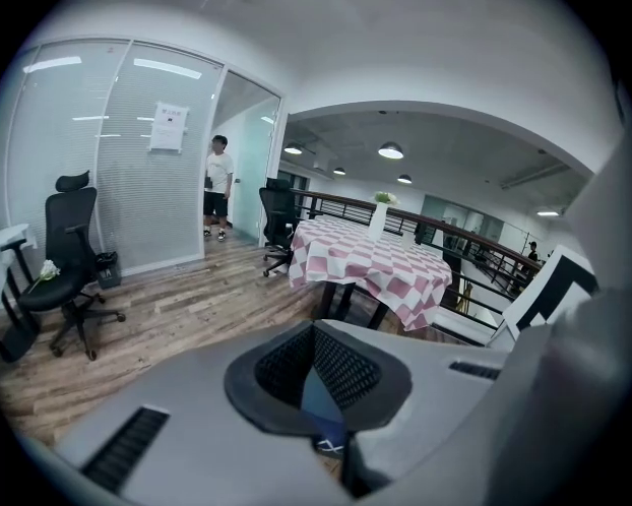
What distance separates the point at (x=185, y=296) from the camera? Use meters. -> approx. 1.08 meters
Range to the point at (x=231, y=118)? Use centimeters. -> approx. 235 centimeters
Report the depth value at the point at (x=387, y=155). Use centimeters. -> approx. 275 centimeters
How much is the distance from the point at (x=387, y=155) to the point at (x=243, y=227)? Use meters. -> approx. 3.27 meters
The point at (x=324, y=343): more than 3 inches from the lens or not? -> yes
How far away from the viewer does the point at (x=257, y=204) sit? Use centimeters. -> approx. 225 centimeters
